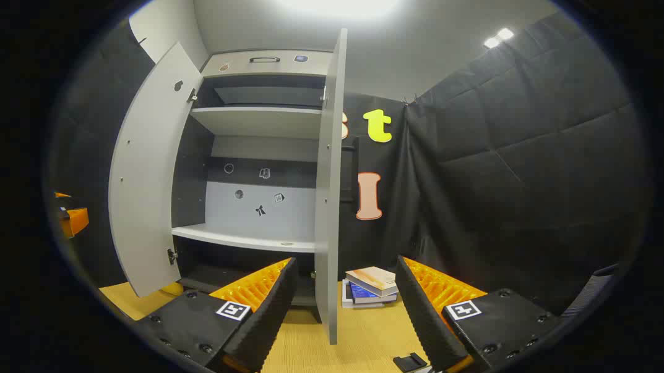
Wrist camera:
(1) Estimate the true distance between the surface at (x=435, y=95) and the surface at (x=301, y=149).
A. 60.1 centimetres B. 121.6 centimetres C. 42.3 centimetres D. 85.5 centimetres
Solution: D
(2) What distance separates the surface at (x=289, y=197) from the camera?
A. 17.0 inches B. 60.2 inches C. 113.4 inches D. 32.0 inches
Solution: D
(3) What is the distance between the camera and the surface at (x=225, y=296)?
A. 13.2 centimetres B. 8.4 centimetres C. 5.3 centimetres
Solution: B
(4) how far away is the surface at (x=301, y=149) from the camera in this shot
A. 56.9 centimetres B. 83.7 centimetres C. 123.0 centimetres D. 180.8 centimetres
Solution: B
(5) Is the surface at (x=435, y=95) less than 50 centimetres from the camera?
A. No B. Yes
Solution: A
